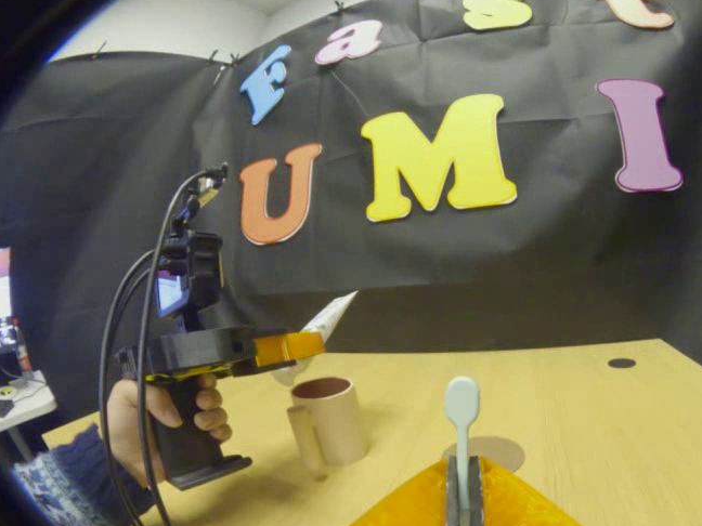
the desktop at (693, 468) depth value: 13.4 centimetres
pixel (689, 396) distance from the cup at (329, 419): 45.0 centimetres
measured distance the desktop at (693, 468) to pixel (647, 86): 83.7 centimetres
distance from camera to pixel (689, 396): 24.9 centimetres
the cup at (329, 419) depth from viewpoint: 31.9 centimetres
pixel (204, 473) distance to camera: 19.6 centimetres
